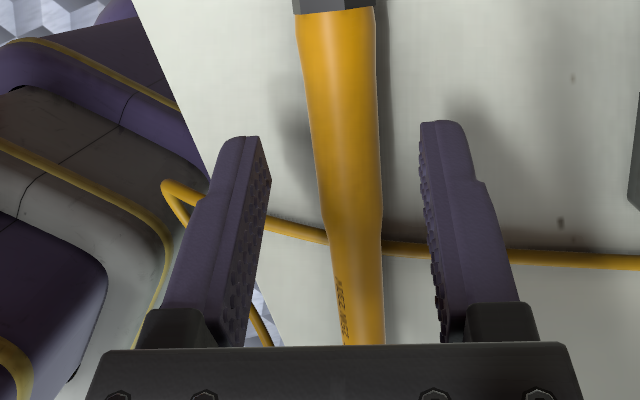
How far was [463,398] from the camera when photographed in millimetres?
63

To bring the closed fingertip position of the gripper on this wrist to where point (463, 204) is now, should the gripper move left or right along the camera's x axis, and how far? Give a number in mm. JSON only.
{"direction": "right", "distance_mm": 24}

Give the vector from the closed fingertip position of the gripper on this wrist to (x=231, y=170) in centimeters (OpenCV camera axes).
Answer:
(-2.7, 0.6, -1.3)

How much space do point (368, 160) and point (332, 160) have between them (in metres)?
0.010

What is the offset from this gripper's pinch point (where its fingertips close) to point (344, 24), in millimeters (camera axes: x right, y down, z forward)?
(0, -31, -9)

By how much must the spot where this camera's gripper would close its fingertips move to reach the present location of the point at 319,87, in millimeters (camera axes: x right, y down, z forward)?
(-6, -17, -1)

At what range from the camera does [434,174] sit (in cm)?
10.7

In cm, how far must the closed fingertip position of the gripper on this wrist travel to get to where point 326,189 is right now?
1.6

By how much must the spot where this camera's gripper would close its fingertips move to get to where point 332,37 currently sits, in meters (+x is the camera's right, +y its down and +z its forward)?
(-0.003, -0.028, -0.008)

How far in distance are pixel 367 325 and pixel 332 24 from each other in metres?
0.095

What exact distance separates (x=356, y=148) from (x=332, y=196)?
0.016 metres

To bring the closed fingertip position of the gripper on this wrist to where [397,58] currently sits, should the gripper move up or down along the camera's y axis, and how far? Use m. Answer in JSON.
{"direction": "up", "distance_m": 0.029}

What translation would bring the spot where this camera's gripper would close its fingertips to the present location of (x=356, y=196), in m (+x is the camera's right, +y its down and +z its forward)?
(0.005, 0.012, 0.010)

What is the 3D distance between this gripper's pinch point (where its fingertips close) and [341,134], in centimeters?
0.6

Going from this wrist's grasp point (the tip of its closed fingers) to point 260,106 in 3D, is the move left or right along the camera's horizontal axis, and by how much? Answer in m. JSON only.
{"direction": "left", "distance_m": 0.025}

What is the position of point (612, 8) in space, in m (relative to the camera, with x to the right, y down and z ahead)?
(0.081, -0.053, 0.133)

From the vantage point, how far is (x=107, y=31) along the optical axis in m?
0.526

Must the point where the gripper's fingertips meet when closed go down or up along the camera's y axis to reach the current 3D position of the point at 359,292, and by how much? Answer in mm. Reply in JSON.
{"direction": "down", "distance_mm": 42}

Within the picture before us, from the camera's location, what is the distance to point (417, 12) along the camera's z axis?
0.453ft

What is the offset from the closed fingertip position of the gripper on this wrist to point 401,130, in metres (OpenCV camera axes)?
(0.020, -0.009, 0.024)
